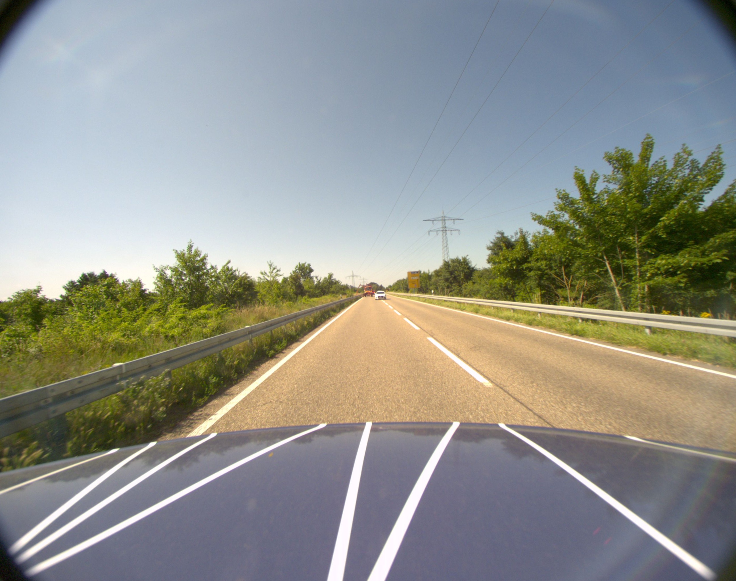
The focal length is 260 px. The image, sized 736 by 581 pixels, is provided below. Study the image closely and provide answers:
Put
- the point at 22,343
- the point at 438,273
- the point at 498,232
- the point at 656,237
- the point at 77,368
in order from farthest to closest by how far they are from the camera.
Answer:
the point at 438,273 > the point at 498,232 > the point at 656,237 > the point at 22,343 > the point at 77,368

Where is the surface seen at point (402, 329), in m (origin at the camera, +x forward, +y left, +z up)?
(10.79, -1.38, -1.52)

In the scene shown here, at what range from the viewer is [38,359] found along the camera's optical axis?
596 cm

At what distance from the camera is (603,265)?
43.5ft

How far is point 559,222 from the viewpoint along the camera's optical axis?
14.1 meters

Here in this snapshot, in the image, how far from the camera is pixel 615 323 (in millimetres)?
7104

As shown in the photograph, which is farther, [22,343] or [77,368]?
[22,343]

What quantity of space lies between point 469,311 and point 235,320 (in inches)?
528

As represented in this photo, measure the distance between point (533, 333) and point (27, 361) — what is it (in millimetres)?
13257

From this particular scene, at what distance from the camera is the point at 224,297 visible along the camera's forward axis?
17.1m

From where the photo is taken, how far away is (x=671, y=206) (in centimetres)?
1156

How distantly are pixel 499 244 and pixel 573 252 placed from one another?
475 inches

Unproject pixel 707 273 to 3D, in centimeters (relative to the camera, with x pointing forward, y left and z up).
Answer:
(1183, -1546, 89)

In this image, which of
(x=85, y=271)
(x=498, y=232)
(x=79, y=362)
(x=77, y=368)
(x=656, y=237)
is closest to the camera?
(x=77, y=368)

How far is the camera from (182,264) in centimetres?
1517

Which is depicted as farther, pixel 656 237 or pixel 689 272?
pixel 656 237

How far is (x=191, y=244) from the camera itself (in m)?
14.1

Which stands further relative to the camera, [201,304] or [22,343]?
[201,304]

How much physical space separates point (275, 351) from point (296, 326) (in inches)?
146

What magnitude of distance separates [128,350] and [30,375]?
256 cm

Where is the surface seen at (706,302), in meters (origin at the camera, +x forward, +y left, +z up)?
(11.07, -14.43, -0.41)

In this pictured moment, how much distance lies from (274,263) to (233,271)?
9329 millimetres

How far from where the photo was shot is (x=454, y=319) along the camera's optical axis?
44.1 ft
